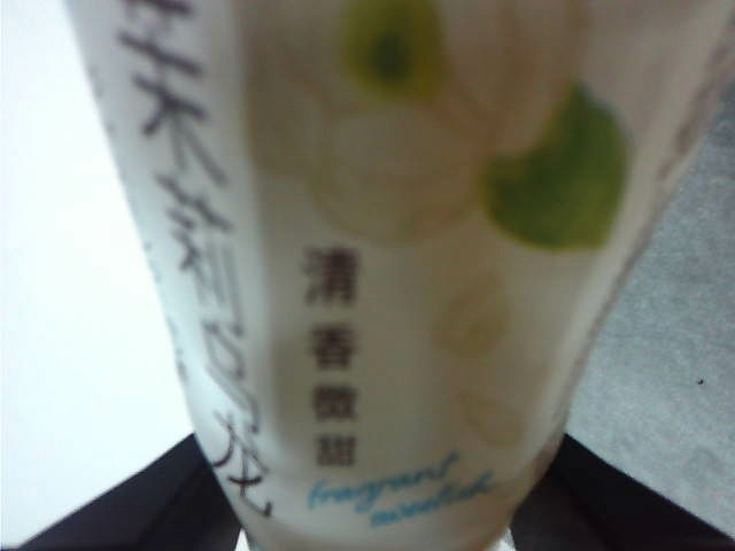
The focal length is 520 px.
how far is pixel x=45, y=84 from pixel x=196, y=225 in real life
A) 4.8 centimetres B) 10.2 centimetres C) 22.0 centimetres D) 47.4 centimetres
D
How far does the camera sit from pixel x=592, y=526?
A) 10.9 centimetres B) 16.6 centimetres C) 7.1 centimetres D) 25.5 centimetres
C
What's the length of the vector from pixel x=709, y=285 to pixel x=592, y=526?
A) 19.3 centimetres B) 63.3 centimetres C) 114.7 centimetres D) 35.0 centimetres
A
